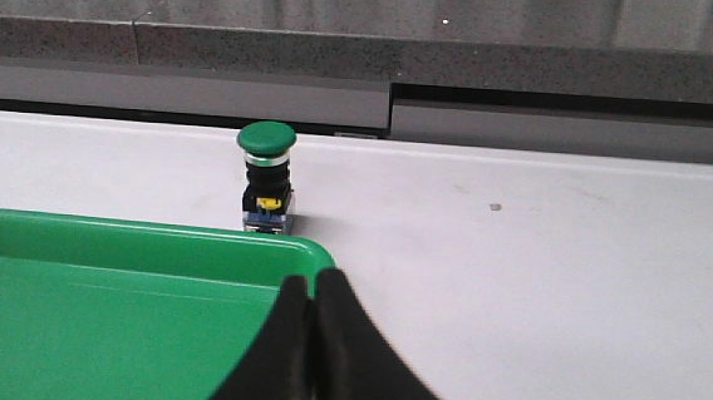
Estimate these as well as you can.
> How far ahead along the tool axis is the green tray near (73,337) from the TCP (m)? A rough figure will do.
0.19 m.
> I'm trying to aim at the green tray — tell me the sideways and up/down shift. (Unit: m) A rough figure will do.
Left 0.13 m and down 0.15 m.
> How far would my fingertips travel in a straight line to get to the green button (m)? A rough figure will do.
0.28 m.
